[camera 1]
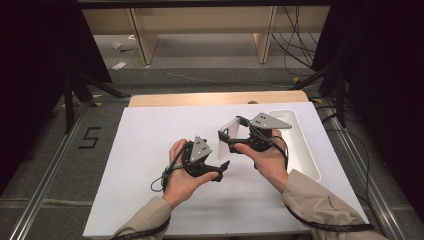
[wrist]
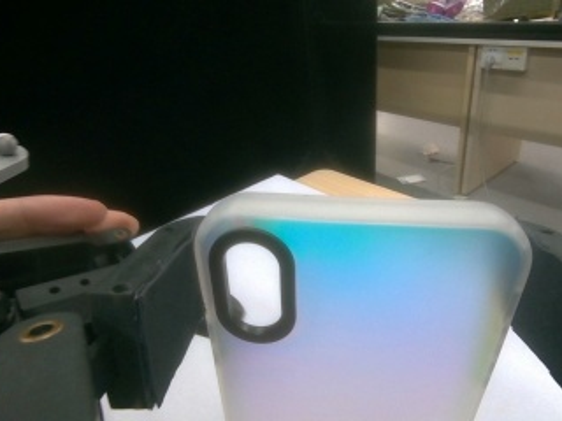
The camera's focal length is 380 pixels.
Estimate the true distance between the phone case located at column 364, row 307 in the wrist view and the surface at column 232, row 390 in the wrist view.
0.041 metres
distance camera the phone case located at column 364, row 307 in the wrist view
0.080 metres
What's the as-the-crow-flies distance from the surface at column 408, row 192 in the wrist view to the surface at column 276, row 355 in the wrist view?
1.903 metres
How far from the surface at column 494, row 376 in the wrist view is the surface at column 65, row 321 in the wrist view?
0.290 metres
